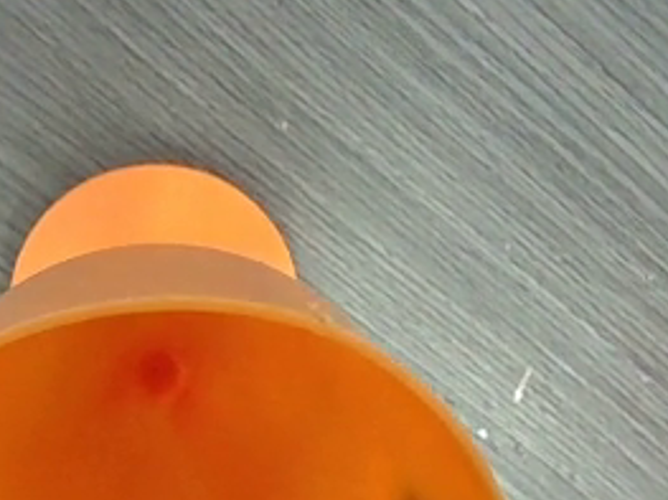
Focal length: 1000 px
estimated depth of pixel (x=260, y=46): 0.263 meters
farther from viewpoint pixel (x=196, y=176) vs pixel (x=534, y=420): pixel (x=534, y=420)
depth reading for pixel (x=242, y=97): 0.264 meters
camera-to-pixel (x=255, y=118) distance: 0.265 meters
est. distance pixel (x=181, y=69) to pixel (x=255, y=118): 0.023 meters
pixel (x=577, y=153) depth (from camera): 0.285 meters
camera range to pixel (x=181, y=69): 0.259 meters
